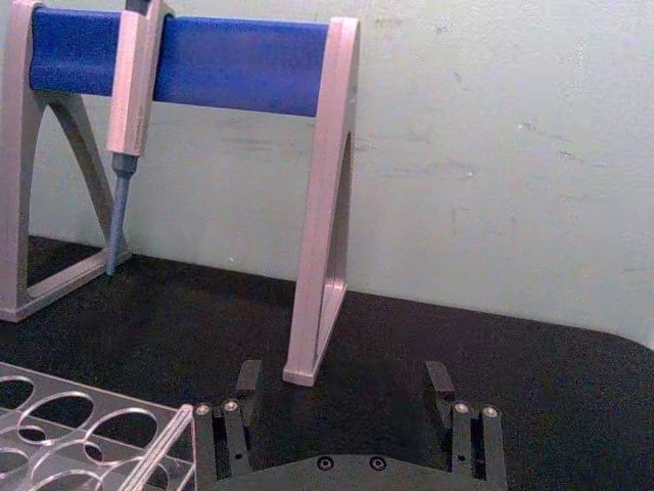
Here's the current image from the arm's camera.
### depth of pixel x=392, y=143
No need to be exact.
417 millimeters

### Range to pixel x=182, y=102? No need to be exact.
319 millimeters

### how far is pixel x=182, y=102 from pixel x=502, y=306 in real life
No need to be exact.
388 millimeters

